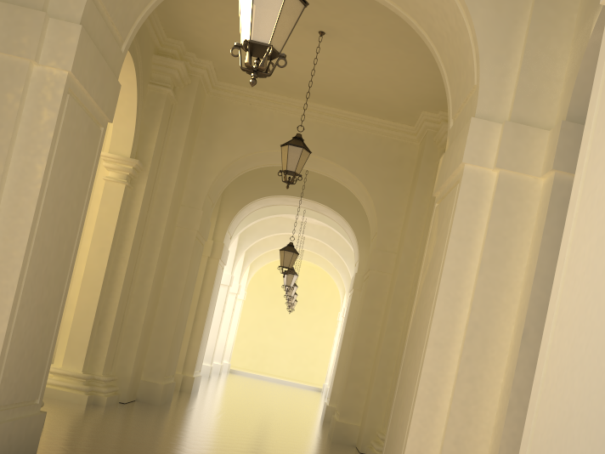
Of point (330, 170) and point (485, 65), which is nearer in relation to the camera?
point (485, 65)

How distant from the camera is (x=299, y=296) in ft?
137

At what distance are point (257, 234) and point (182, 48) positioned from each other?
1527cm

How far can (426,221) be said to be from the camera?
14.2m

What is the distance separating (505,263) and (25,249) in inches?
165

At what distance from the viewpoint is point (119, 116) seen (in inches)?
518

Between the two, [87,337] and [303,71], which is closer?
[87,337]

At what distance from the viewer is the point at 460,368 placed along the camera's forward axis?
6362 mm

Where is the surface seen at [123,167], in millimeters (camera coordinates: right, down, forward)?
(-3060, -1000, 13191)

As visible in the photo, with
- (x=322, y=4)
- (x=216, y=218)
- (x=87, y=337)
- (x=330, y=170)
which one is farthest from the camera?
(x=216, y=218)

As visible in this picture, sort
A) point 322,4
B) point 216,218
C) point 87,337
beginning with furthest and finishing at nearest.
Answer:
1. point 216,218
2. point 87,337
3. point 322,4

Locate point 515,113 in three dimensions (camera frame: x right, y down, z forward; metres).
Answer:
(1.91, -1.01, 6.75)

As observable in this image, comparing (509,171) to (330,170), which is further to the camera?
(330,170)

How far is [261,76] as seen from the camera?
5.33 m

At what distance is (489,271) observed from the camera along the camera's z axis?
651 cm

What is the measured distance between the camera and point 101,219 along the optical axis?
13.1 m

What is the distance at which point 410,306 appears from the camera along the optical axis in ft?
45.2

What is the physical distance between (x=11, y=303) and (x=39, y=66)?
2.09 meters

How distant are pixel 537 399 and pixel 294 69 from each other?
11.3 meters

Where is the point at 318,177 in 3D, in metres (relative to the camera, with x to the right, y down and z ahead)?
(0.43, -1.29, 20.08)

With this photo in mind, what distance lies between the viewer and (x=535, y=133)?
6686 millimetres

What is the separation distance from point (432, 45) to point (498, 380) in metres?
3.85

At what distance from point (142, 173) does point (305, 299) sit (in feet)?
93.9
